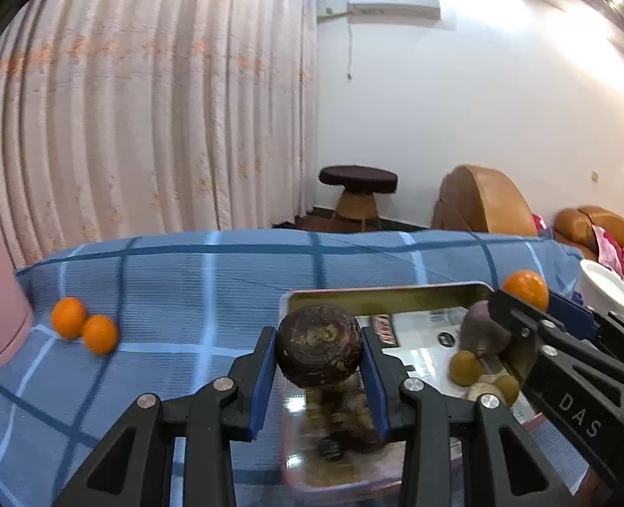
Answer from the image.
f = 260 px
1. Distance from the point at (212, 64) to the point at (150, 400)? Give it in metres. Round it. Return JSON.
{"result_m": 1.50}
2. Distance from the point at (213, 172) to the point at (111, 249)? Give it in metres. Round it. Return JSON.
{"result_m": 1.20}
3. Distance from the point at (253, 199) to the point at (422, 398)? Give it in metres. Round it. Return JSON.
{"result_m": 1.74}
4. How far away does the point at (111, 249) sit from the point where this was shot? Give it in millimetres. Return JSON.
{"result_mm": 240}
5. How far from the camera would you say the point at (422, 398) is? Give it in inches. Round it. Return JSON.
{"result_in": 3}
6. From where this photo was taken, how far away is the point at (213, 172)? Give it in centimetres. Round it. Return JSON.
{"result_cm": 131}
